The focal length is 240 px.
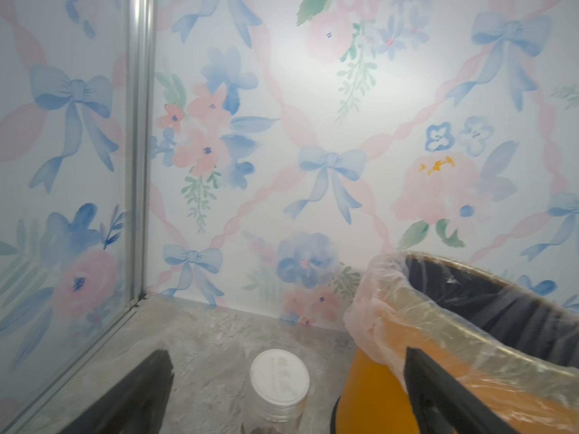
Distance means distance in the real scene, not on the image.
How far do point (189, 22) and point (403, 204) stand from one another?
0.578m

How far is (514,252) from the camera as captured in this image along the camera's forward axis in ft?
1.850

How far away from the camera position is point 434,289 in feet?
1.310

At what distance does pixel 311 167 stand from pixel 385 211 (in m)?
0.194

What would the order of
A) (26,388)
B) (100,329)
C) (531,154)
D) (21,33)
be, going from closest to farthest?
(21,33)
(26,388)
(100,329)
(531,154)

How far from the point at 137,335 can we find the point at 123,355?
0.148 feet

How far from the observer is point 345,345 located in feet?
1.780

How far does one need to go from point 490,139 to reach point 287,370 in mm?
585

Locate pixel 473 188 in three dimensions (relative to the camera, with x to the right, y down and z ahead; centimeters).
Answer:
(40.6, -5.7, 53.7)

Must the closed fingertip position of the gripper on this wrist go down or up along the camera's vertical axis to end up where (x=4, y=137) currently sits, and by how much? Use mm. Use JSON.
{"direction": "up", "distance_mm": 148}

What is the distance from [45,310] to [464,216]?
81.7 centimetres

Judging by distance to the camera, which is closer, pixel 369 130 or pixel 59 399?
pixel 59 399

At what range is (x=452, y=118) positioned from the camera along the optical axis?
0.509 metres

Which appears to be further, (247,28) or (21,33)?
(247,28)

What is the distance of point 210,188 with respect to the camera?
0.563m

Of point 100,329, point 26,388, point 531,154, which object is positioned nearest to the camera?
point 26,388

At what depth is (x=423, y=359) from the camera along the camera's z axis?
83 mm

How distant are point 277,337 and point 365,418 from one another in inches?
10.29

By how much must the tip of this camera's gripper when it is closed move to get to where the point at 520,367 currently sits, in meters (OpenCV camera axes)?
(0.184, 0.059, 0.096)

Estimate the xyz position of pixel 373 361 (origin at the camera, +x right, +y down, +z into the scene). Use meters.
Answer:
(0.102, 0.164, 0.290)

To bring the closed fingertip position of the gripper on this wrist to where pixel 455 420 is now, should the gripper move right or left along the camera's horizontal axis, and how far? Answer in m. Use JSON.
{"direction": "right", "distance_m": 0.046}

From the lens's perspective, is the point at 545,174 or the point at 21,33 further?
the point at 545,174

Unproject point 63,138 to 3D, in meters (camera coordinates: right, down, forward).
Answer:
(-0.362, -0.118, 0.390)

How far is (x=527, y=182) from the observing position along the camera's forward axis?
0.530m

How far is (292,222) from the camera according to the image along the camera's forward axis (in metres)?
0.568

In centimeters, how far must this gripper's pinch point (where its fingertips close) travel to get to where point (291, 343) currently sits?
47.2

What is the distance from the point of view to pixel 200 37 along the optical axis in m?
0.505
